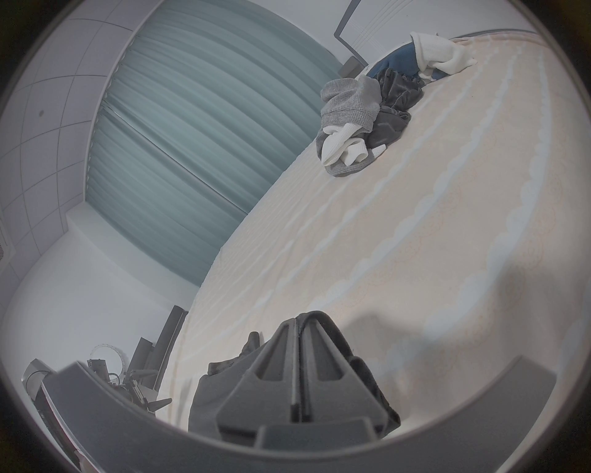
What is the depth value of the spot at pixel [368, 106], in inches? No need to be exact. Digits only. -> 8
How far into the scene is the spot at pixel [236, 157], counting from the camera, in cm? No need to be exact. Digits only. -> 134
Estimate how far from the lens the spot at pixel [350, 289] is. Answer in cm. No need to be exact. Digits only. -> 14
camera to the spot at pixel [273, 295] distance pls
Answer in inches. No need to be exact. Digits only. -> 9
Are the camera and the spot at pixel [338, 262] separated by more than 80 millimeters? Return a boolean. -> true
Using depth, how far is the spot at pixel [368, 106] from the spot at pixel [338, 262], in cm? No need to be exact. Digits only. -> 24
